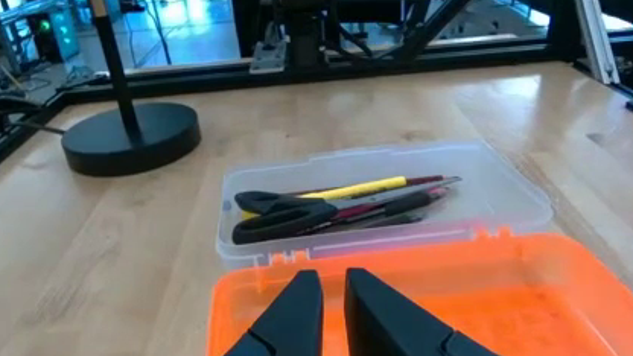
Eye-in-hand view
Give the lateral move that would center the gripper on the yellow pencil @ (376, 184). Answer in centimeters. Roughly is fine.
It's 7 centimetres right.

The supply box @ (534, 204): nearer than 20 centimetres to the end effector's fingertips? Yes or no?
no

Looking at this photo, what's the depth of the yellow pencil @ (376, 184)? Answer in centimeters. Roughly is fine.
Roughly 40 centimetres.

